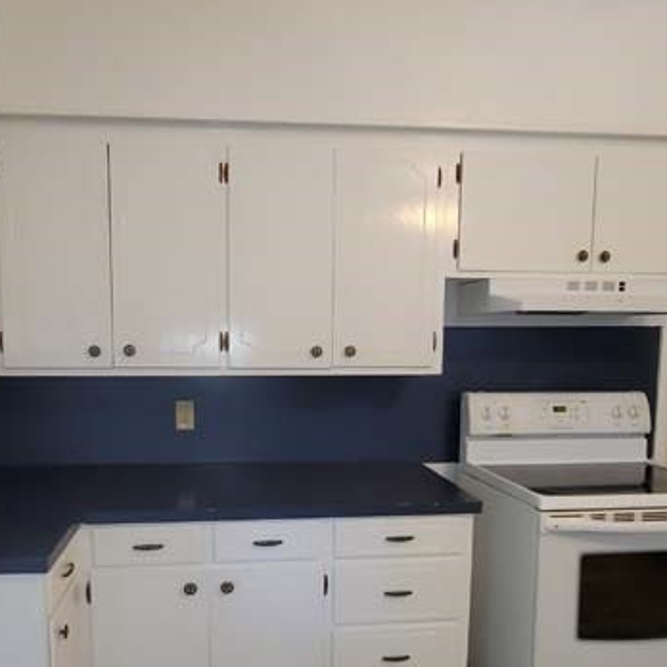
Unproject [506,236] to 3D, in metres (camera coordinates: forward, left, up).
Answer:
(2.39, -0.61, 0.33)

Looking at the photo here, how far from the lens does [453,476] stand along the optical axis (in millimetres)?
2664

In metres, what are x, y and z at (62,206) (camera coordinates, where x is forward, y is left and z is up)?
(2.13, 0.92, 0.43)

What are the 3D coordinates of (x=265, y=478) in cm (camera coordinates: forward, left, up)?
(229, 26, -54)

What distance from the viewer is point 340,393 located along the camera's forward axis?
8.56 feet

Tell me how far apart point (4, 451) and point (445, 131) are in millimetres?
2031

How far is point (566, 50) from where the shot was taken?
2378 mm

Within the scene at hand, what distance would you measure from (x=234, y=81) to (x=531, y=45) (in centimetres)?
102

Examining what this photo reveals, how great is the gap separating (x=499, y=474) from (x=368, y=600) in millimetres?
717

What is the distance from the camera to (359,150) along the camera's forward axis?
7.55 ft

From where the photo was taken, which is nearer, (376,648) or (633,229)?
(376,648)

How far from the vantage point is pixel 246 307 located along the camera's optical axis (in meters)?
2.23

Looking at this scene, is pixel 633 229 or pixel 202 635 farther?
pixel 633 229

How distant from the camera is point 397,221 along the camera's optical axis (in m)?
2.32

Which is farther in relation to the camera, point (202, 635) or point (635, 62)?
point (635, 62)

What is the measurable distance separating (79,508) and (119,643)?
0.45 metres

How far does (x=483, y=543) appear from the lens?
7.90 feet

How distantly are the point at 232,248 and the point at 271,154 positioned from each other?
344 millimetres

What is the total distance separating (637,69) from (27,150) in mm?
2108

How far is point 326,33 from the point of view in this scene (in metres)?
2.22

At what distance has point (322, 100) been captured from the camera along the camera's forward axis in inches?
87.5
